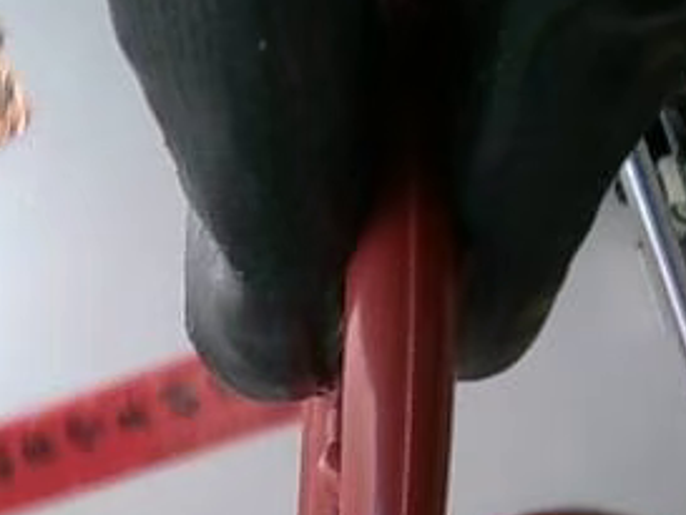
**Question:** What is the depth value of the point at [556, 197]? Round it. Tell me briefly.
**Answer:** It's 7 cm away.

**Question:** How far from the camera would you say the point at [428, 277] is? Round it. Tell me briefly.
**Answer:** It's about 7 cm away.

**Question:** is the point at [669, 61] further away than 20 cm from cam
Return a boolean.
**Answer:** false

**Question:** So how far away from us is the point at [353, 423] in this picture? Round it. Tell me briefly.
**Answer:** About 7 cm from the camera.

**Question:** What depth does the camera see the point at [456, 297] at? Round it. Tell me briefly.
**Answer:** It's about 7 cm away.

**Question:** what is distance of the point at [343, 222] to the camera
Round it. Tell me briefly.
**Answer:** About 7 cm.

**Question:** The point at [556, 197] to the point at [202, 134], how far? Round it. Tell me briefly.
**Answer:** Approximately 2 cm.

